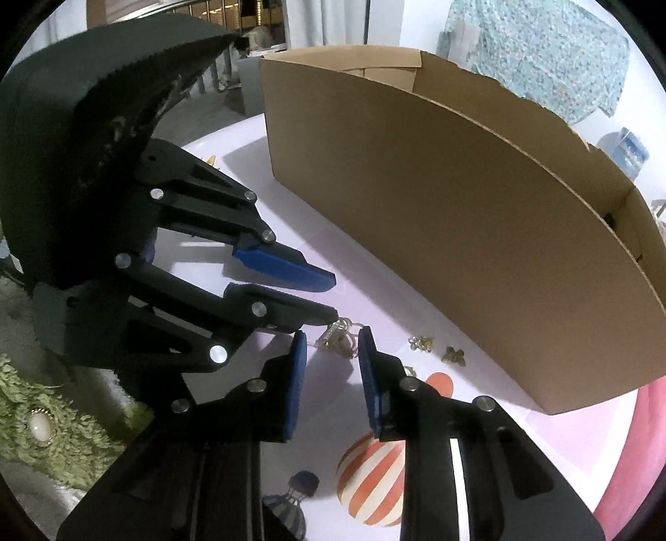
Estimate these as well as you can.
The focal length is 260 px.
Depth estimate for pixel (229, 121), please. Measure in inches. Return JSON.
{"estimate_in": 51.6}
Which sits closer to the camera, pixel (527, 160) or pixel (316, 204), in this frame? Return JSON.
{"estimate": "pixel (527, 160)"}
What distance separates pixel (410, 345) from the camera, in inches? Return JSON.
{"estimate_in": 6.0}
Depth estimate for pixel (295, 78), please. Measure in inches. Return JSON.
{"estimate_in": 4.8}
Say the depth of pixel (349, 220). Measure in inches. Return JSON.
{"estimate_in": 7.3}
Camera distance of pixel (187, 256), in inches? Return JSON.
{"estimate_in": 7.4}
How distant is pixel (527, 160) from pixel (410, 345), in inches? Return JSON.
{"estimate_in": 4.9}
